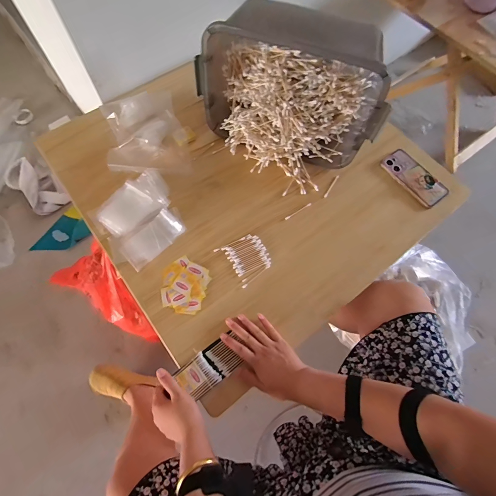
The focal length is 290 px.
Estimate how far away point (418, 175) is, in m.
0.698
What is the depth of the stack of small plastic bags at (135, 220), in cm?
63.5
